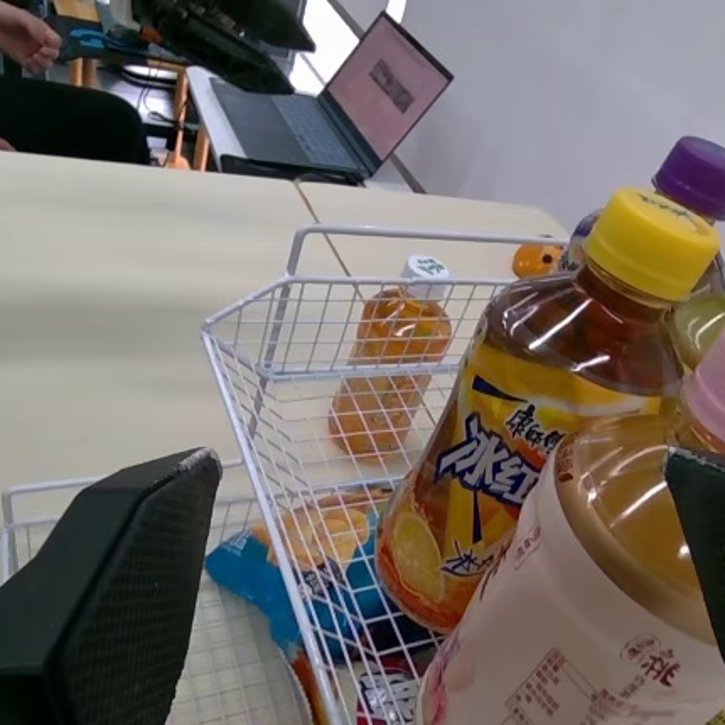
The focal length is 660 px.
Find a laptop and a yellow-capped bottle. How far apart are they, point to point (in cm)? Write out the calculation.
Laptop: at (343, 130), depth ~ 126.7 cm
Yellow-capped bottle: at (570, 349), depth ~ 16.9 cm
Gap in the image plane ~ 54.8 cm
Depth gap = 126.7 - 16.9 = 109.8 cm
Distance = sqrt(gap in the image plane**2 + depth gap**2) = sqrt(54.8**2 + 109.8**2) = 122.7 cm
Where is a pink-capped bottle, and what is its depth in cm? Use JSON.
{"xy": [579, 670], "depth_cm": 13.4}
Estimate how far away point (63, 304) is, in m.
0.513
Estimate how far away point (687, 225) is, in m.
0.160
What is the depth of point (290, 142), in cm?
115.9
